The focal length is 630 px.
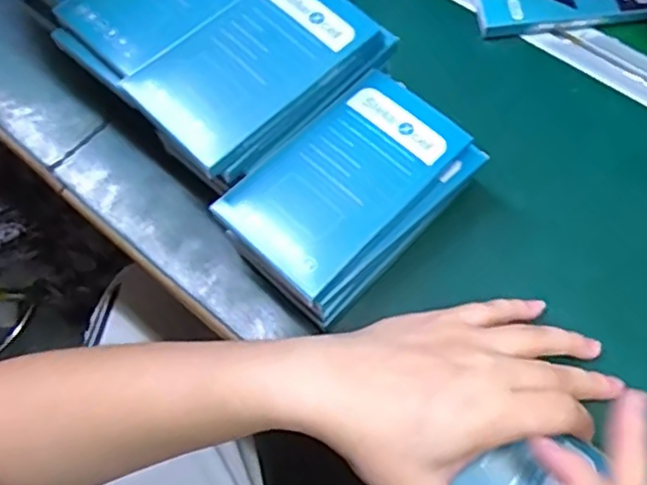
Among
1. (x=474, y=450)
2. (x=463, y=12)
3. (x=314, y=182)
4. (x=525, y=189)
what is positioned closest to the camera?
(x=474, y=450)

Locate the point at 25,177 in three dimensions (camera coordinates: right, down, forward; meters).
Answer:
(-0.292, -0.067, 0.634)

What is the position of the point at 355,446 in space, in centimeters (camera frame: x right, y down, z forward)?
(1.6, 9.1, 29.4)

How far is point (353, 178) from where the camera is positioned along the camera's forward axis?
34.2 cm

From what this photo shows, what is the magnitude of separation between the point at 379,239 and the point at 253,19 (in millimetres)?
146

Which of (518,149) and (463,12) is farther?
(463,12)

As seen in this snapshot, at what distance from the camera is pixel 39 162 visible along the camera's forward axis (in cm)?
42.3

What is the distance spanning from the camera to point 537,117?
417 millimetres

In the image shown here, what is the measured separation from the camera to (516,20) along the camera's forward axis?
435 mm

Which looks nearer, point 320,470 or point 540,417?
point 540,417

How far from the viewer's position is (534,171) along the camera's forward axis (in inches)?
15.67

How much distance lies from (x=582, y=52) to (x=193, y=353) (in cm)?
33.9

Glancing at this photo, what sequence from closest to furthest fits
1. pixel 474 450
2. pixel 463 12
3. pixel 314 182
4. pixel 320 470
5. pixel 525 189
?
pixel 474 450
pixel 314 182
pixel 525 189
pixel 463 12
pixel 320 470

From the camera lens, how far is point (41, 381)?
34.2cm

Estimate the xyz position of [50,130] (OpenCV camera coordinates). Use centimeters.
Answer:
(-18.9, -8.0, 44.4)

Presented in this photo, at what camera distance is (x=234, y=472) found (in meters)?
0.570

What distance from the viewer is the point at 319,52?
0.344 meters

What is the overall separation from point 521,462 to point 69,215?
559 mm

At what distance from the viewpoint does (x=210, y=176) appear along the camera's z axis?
1.081 ft

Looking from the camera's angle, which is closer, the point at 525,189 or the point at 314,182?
the point at 314,182

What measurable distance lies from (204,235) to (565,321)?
0.219m

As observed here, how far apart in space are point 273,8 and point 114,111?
14.5cm

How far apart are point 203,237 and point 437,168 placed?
14.8 cm
